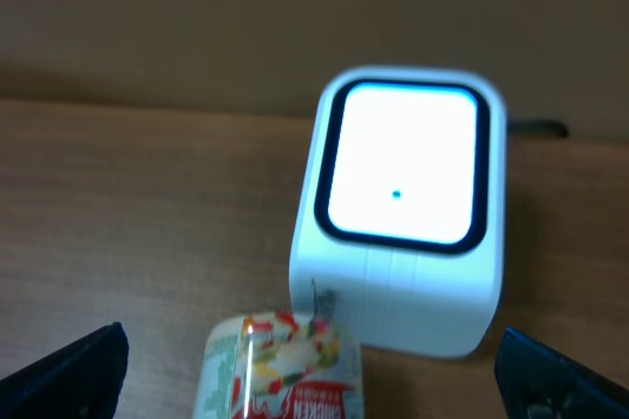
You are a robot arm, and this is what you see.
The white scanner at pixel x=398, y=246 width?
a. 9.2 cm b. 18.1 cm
a
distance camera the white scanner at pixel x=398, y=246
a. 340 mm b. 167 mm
b
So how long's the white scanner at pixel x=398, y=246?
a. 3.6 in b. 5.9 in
b
